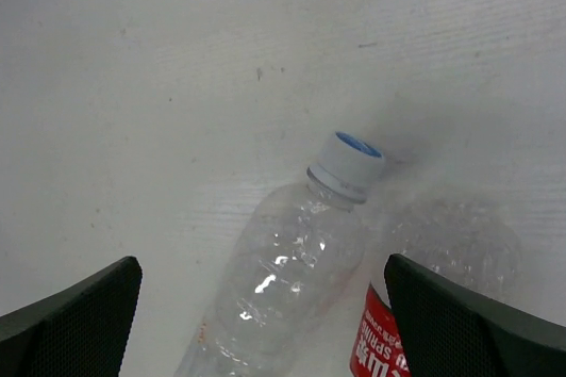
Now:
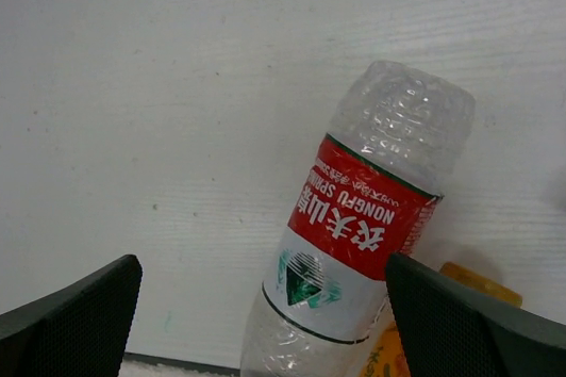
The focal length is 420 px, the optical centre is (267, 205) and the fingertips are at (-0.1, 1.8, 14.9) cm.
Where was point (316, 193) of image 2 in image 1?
[372, 351]
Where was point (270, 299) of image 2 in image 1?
out of view
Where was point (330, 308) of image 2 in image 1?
out of view
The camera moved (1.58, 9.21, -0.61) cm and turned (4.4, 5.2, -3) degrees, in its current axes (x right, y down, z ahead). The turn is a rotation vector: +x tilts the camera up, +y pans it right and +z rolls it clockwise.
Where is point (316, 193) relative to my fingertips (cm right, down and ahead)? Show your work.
Match in image 1: (372, 351)
Lens distortion: small
Corrected for the turn = (372, 351) rotated by (-4.4, -5.2, 3) degrees = (326, 390)
Disparity in y = 390 − 193 = 197 px
Pixels from centre = 390 − 205 = 185 px
Depth = (focal length × move down − pixels from centre × move ahead) / disparity = (420 × 9.21 − 185 × (-0.61)) / 197 = (3868.2 − (-112.85)) / 197 = 3981.05 / 197 = 20.2 cm
Right of the camera = (x − centre x) × depth / focal length = (316 − 267) × 20.2 / 420 = 2.4 cm
Down from the camera = (y − centre y) × depth / focal length = (193 − 205) × 20.2 / 420 = -0.6 cm
From the fingertips = (right, down, depth) − fingertips = (2.4, -0.6, 20.2) − (-0.1, 1.8, 14.9) = (2.5, -2.4, 5.3) cm
If I closed now, would that point be between the fingertips? no
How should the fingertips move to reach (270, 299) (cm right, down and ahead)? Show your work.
Match in image 1: out of view, so can't triangulate
Depth by eye ≈ 20.9 cm
Right of the camera = (x − centre x) × depth / focal length = (270 − 267) × 20.9 / 420 = 0.1 cm
Down from the camera = (y − centre y) × depth / focal length = (299 − 205) × 20.9 / 420 = 4.7 cm
From the fingertips = (right, down, depth) − fingertips = (0.1, 4.7, 20.9) − (-0.1, 1.8, 14.9) = (0.2, 2.9, 6.0) cm
If I closed now, would that point be between the fingertips? no
